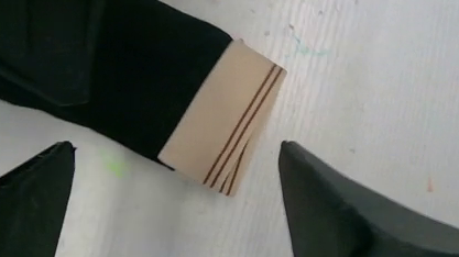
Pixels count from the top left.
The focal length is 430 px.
**i need the depth for the beige waistband
Use centimetres. Roughly is fine. Number only.**
22

**Does the end effector need a leftward or rightward shift to align with the beige waistband?**
right

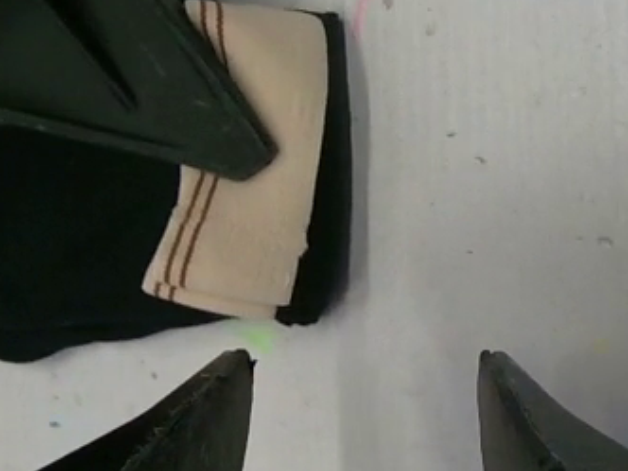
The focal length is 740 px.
**i need the depth for the black cloth seen at (42, 227)
Use centimetres. Roughly is fine. Number only.**
25

**Does the end effector need a leftward or rightward shift to align with the black cloth seen at (42, 227)?**
left

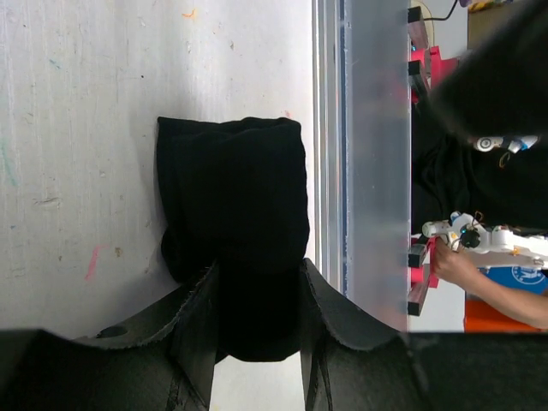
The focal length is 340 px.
**i need the depth for the black cloth seen at (233, 177)
Use centimetres. Roughly is fine. Number only.**
13

